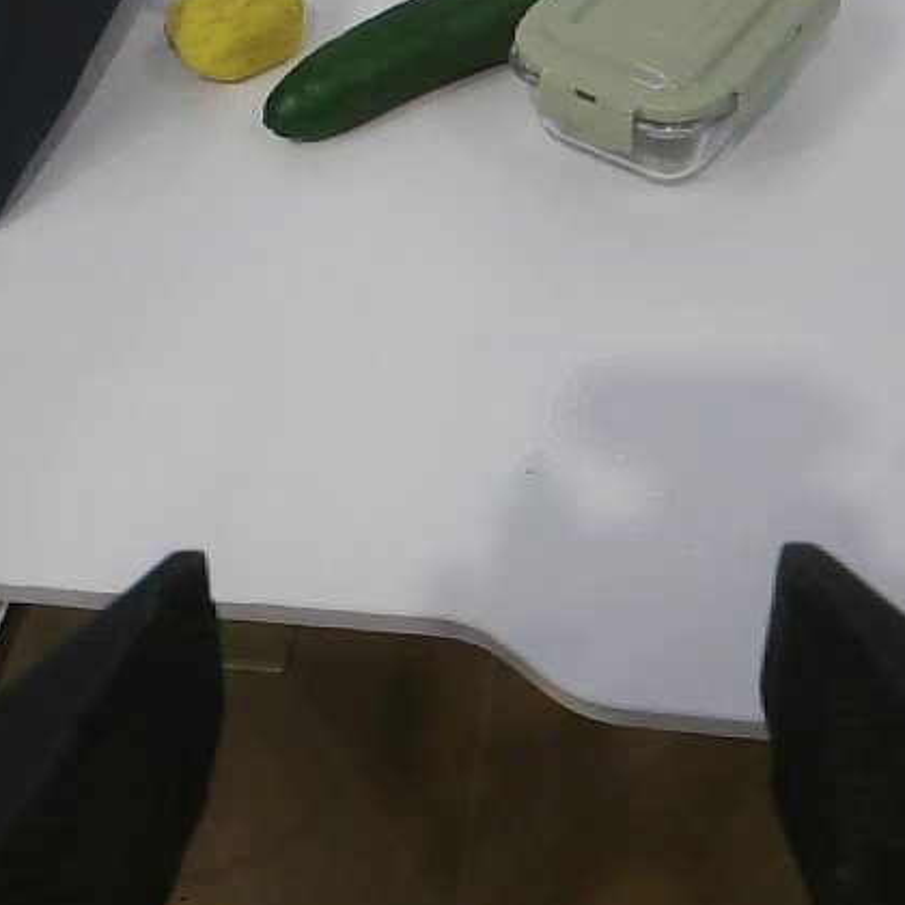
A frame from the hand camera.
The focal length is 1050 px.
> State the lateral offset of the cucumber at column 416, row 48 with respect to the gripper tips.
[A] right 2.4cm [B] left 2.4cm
[B] left 2.4cm
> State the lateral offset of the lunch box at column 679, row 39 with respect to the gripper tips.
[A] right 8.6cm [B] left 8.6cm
[A] right 8.6cm
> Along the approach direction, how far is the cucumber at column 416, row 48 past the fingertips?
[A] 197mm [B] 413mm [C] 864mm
[B] 413mm
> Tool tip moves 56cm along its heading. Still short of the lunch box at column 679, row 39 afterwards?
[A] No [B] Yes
[A] No
